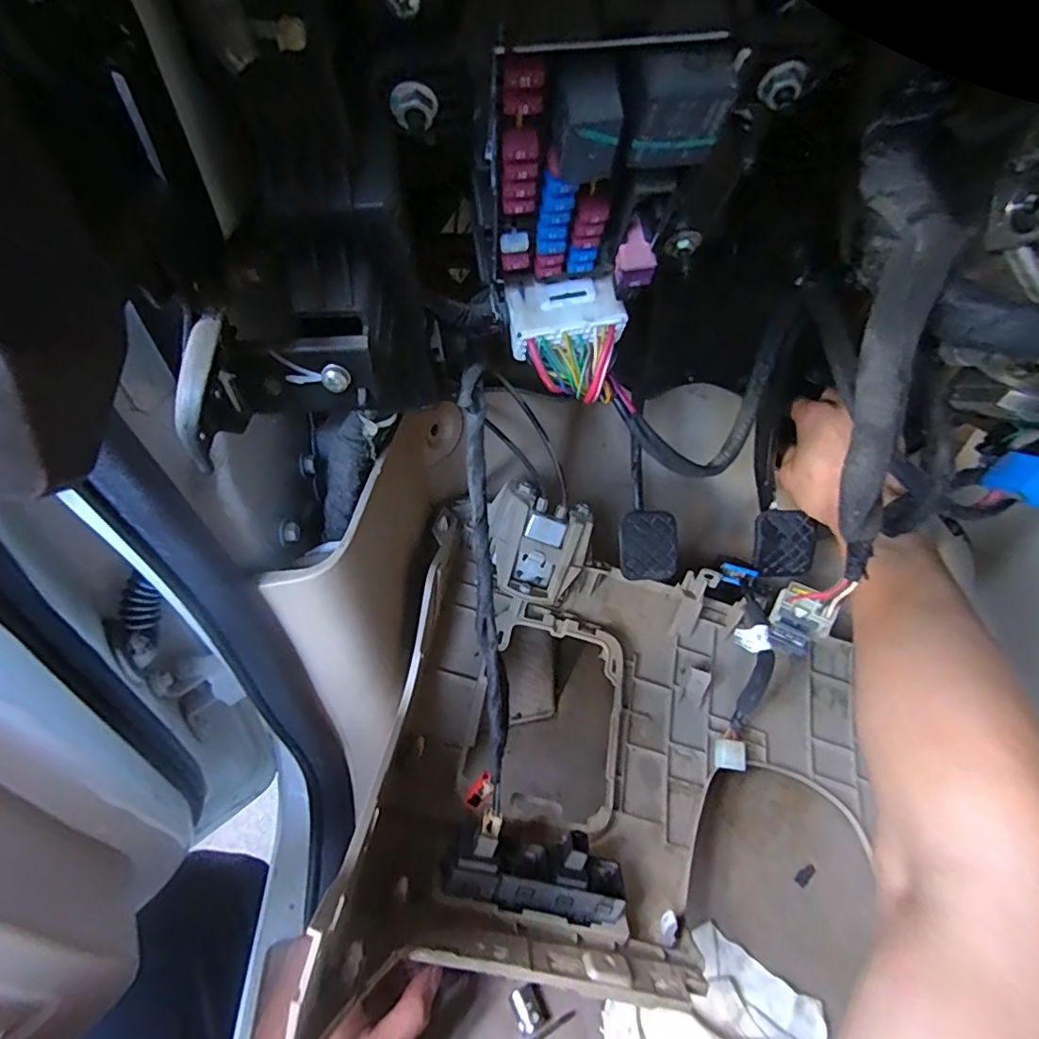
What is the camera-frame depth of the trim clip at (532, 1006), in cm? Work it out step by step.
Edges: (521, 986), (538, 1031)
Physical size across the line of sight ≈ 3.6 cm
Apparent size = √((538 − 521)² + (1031 − 986)²) = 48 px
Focal length ≈ 560 px
Distance from the camera = focal length × physical size / apparent size = 560 × 3.6 / 48 = 42.0 cm
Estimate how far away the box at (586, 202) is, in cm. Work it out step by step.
Edges: (717, 33), (555, 395)
Physical size across the line of sight ≈ 15.0 cm
Apparent size = √((717 − 555)² + (395 − 33)²) = 397 px
Distance from the camera = focal length × physical size / apparent size = 560 × 15.0 / 397 = 21.2 cm
